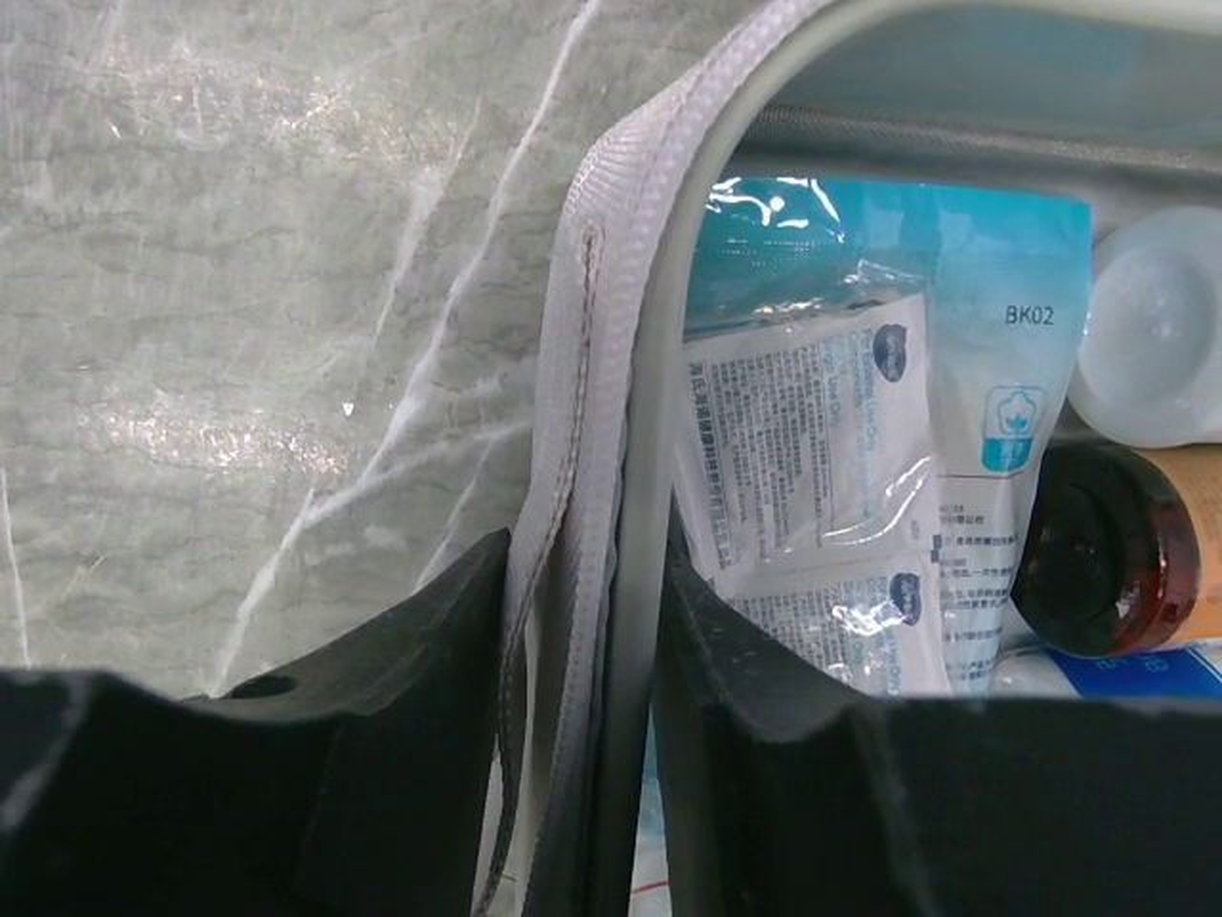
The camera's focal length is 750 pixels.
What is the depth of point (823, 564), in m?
0.146
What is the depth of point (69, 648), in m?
0.158
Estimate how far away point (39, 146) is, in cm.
13.2
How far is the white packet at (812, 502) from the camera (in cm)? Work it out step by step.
True size ≈ 5.2 cm
Endpoints: (680, 513), (939, 493)
Size in pixels = √((939 - 680)² + (513 - 493)²) = 260 px
Distance = focal length × true size / size in pixels = 750 × 5.2 / 260 = 15.0 cm
